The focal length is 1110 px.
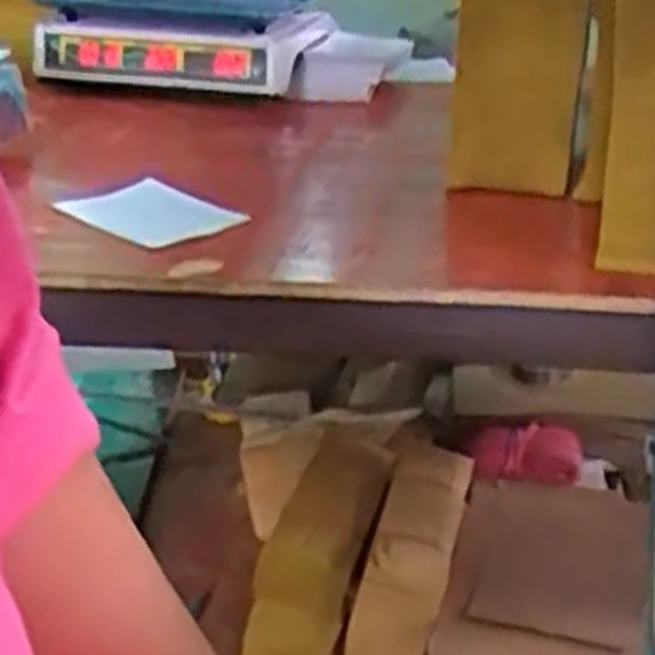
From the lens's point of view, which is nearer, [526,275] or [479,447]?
[526,275]

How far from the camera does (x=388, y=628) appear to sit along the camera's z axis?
1013 mm

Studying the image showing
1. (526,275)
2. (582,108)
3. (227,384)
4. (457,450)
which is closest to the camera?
(526,275)

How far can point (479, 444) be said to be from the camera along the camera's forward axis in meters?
1.221

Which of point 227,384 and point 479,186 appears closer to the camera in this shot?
point 479,186

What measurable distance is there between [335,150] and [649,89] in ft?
1.459

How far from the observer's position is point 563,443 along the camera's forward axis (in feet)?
3.974

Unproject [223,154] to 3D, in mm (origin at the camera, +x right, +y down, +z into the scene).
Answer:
(-113, -189, 1250)

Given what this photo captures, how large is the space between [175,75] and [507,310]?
2.002 ft

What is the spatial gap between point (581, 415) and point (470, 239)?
380 mm

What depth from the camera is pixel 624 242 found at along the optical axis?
0.881 meters

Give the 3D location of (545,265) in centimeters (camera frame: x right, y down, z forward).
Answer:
(17.4, -5.0, 87.8)

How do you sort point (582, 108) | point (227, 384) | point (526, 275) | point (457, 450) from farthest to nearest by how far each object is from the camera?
point (227, 384) > point (457, 450) > point (582, 108) > point (526, 275)

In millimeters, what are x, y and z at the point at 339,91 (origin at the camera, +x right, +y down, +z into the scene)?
(16, -282, 1356)

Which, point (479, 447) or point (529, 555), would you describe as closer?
point (529, 555)

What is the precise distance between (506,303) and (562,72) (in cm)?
25.7

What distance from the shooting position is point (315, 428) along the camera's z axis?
1.322 m

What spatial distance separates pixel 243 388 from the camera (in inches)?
62.68

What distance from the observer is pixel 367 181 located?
1122mm

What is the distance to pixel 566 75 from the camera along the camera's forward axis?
0.981 meters

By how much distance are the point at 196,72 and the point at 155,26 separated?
0.337 feet

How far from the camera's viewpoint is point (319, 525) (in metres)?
1.107

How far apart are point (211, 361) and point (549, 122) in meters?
0.779
